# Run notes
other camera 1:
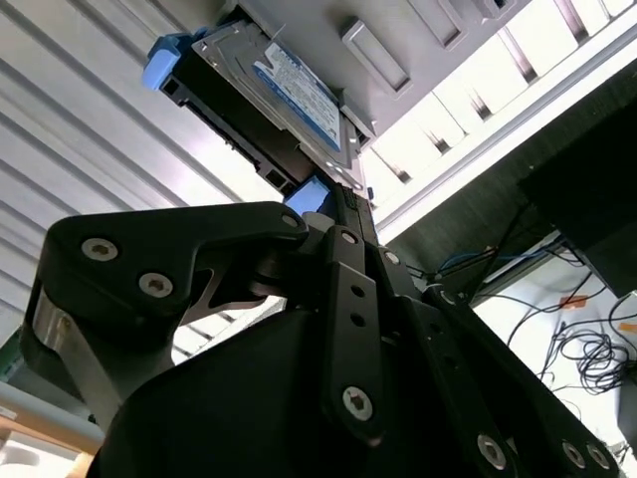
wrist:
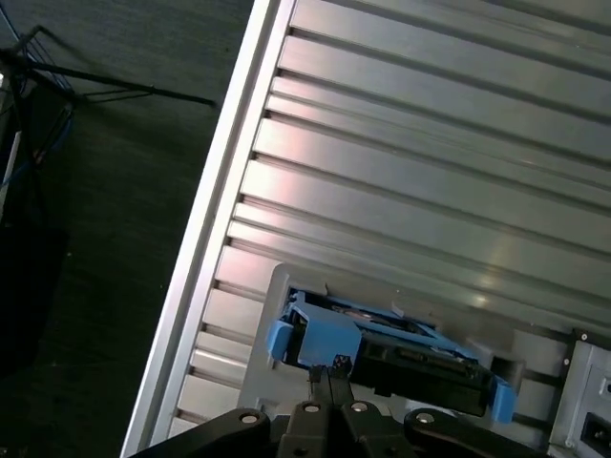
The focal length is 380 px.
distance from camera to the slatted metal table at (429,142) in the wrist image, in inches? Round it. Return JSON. {"answer_in": 13}
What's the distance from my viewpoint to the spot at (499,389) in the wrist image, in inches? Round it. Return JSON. {"answer_in": 7}
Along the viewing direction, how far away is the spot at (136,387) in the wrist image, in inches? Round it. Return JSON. {"answer_in": 45}
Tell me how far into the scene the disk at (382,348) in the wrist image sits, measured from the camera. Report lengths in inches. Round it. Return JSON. {"answer_in": 7}
